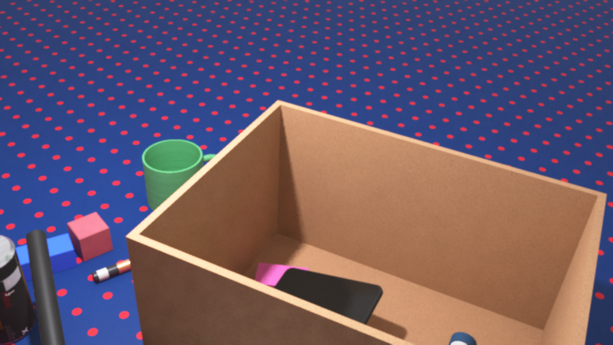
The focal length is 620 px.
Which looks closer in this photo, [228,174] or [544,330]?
[228,174]

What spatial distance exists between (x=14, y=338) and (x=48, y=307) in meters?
0.12

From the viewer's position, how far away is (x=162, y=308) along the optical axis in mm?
613

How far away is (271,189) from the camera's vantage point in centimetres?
85.0

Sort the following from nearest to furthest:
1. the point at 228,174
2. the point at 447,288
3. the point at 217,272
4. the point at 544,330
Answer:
1. the point at 217,272
2. the point at 228,174
3. the point at 544,330
4. the point at 447,288

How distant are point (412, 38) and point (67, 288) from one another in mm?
1036

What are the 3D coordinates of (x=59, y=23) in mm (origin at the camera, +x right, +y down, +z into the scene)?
(-597, -359, 1503)

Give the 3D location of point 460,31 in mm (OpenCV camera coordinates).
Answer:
(390, -357, 1580)

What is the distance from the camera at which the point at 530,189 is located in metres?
0.70

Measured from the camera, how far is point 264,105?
1.23 m

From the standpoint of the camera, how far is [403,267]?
843mm

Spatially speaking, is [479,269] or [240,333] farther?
[479,269]

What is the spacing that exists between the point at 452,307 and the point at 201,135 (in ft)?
1.80

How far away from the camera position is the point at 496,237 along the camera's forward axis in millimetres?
750

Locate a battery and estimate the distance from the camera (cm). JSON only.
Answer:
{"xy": [111, 270], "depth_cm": 82.7}

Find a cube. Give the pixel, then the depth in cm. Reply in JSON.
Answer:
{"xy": [89, 236], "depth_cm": 83.9}

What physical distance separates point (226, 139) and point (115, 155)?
0.637 feet

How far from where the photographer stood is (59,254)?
2.698ft

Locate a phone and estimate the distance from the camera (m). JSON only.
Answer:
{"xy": [332, 293], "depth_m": 0.755}

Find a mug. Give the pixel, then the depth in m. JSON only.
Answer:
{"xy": [170, 161], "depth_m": 0.986}

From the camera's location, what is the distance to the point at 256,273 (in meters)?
0.82
